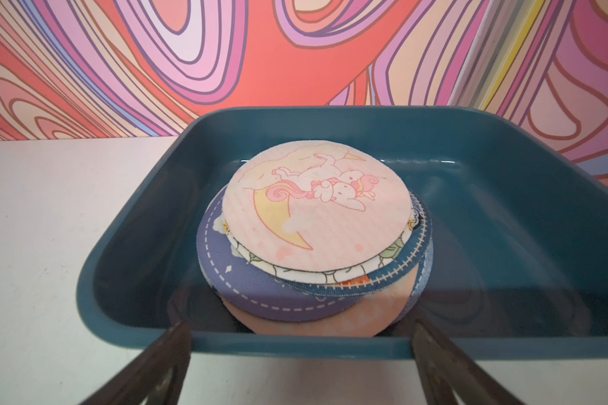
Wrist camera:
the coaster at pixel column 317, row 204 left/right of gripper: Right.
the coaster at pixel column 317, row 204 forward offset from the fingertips along the approach axis: 5 inches.
